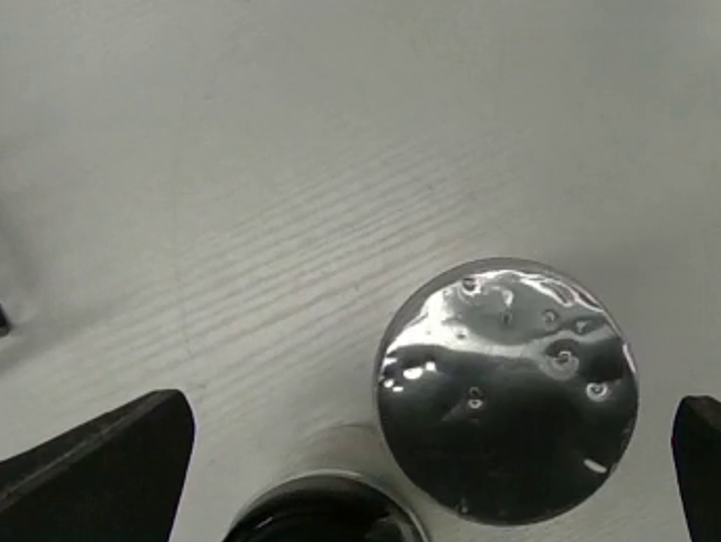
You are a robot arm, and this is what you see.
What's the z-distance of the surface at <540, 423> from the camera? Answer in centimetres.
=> Approx. 16.7 cm.
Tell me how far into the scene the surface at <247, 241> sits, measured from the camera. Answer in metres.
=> Approx. 0.324 m.
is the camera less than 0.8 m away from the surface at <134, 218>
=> Yes.
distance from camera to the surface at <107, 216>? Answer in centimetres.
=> Approx. 32.9 cm.
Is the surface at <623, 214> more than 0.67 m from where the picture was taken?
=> No.
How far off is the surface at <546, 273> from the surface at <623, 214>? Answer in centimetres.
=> Approx. 15.6 cm.
